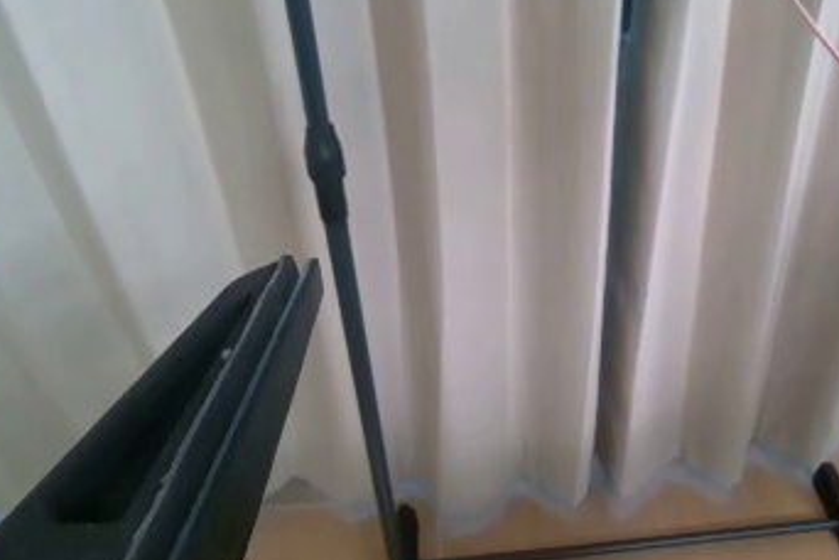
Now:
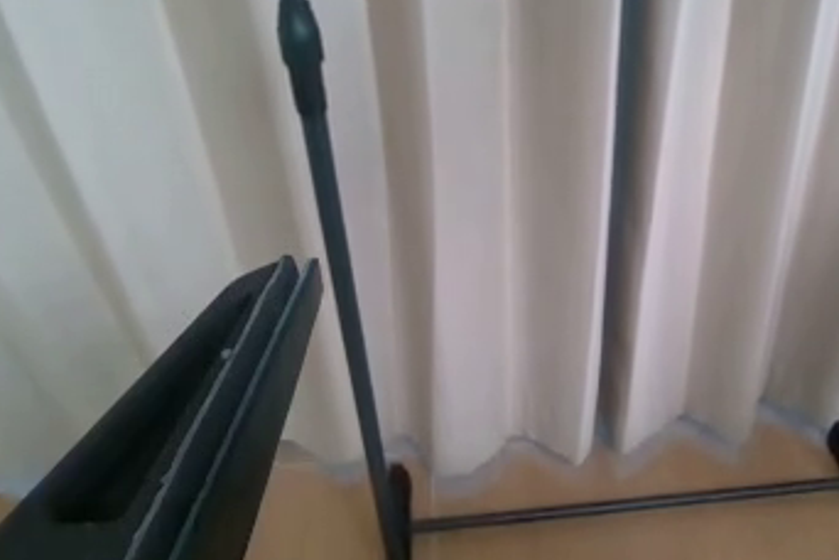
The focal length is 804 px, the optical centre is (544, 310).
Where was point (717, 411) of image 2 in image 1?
[709, 457]
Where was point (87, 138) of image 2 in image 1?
[122, 221]
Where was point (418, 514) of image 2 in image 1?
[425, 555]
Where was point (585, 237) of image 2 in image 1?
[583, 304]
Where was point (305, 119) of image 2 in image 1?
[329, 226]
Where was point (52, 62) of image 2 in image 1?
[92, 156]
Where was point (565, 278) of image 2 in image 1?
[565, 339]
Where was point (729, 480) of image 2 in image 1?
[720, 520]
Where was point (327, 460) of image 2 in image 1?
[338, 499]
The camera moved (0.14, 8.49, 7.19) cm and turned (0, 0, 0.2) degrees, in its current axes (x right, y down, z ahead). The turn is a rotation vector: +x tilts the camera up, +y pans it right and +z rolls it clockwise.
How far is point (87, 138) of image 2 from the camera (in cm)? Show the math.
Match in image 1: (122, 221)
Lens distortion: small
Without the rotation = (122, 221) rotated by (0, 0, -0.2) degrees = (122, 222)
Disparity in y = 222 - 138 = 84 px
Pixels from centre = 222 - 310 = -88 px
Depth = (focal length × move down - pixels from centre × move ahead) / disparity = (804 × 8.49 - (-88) × 7.19) / 84 = (6825.96 - (-632.72)) / 84 = 7458.68 / 84 = 88.8 cm
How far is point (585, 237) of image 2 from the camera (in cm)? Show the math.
Match in image 1: (583, 304)
Lens distortion: small
Without the rotation = (583, 304) rotated by (0, 0, -0.2) degrees = (583, 304)
Disparity in y = 304 - 237 = 67 px
Pixels from centre = 304 - 310 = -6 px
Depth = (focal length × move down - pixels from centre × move ahead) / disparity = (804 × 8.49 - (-6) × 7.19) / 67 = (6825.96 - (-43.14)) / 67 = 6869.1 / 67 = 102.5 cm
